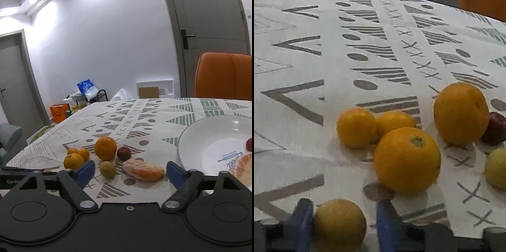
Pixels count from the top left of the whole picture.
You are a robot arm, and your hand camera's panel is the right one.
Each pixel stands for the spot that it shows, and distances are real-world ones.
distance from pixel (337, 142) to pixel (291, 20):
17.8 centimeters.
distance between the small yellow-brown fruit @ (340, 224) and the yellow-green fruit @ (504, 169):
12.5 centimeters.
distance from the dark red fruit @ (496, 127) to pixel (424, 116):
5.6 centimeters.
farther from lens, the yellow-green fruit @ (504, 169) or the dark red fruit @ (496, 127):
The dark red fruit.
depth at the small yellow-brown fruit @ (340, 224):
13.3 centimeters.
